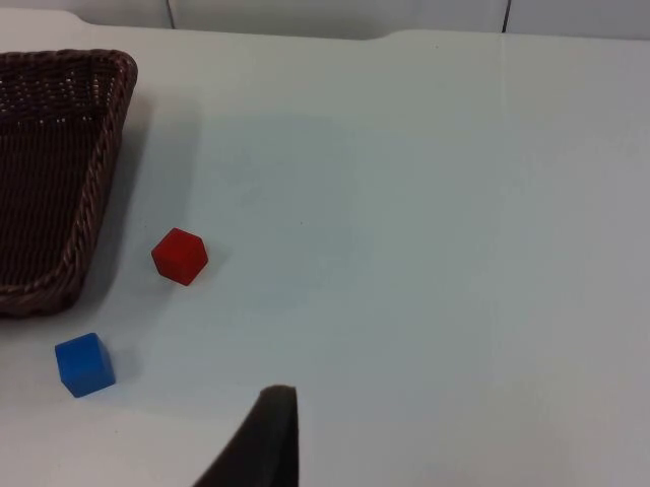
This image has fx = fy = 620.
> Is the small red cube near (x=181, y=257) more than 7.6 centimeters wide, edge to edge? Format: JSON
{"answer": false}
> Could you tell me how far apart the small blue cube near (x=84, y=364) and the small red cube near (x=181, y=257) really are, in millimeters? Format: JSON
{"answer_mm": 107}
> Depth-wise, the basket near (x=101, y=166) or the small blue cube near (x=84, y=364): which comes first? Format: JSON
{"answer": "small blue cube"}
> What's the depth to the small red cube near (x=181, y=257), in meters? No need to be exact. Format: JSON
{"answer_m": 0.48}
